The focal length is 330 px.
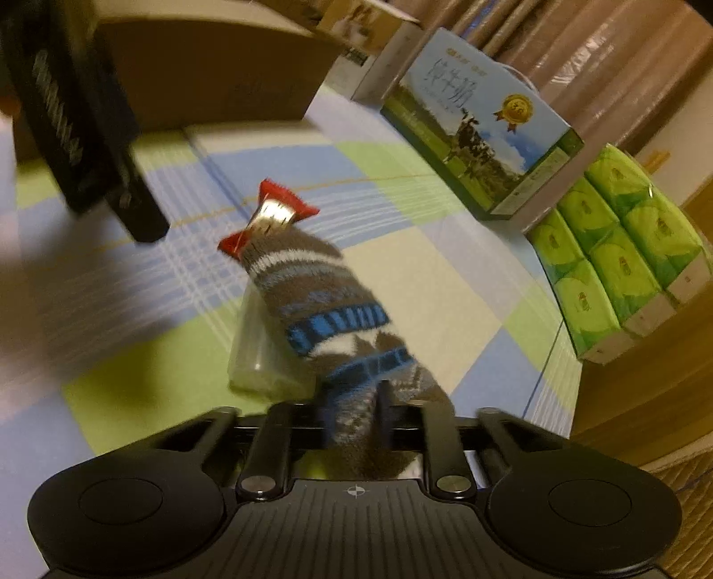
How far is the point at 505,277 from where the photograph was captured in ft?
1.294

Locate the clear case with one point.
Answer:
[258, 351]

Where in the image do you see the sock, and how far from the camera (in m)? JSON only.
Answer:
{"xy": [334, 321], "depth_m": 0.155}

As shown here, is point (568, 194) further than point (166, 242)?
Yes

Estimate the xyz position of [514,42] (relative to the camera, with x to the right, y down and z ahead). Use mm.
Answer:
(624, -1041, 886)

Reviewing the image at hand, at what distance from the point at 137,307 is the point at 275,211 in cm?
11.0

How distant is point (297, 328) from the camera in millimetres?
146

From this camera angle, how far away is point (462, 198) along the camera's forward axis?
45.4cm

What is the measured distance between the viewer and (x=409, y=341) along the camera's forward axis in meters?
0.246

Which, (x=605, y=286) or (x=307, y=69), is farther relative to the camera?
(x=605, y=286)

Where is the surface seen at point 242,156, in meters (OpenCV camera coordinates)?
(-0.103, -0.138, 0.271)

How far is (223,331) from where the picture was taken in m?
0.179

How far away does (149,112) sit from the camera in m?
0.221

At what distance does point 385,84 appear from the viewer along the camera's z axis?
50.2cm

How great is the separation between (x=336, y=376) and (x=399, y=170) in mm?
354

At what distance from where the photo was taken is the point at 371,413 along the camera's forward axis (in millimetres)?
120

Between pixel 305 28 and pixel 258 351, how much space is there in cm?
40.2

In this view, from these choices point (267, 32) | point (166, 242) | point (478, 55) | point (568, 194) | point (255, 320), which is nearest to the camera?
point (255, 320)

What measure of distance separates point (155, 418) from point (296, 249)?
0.111 m
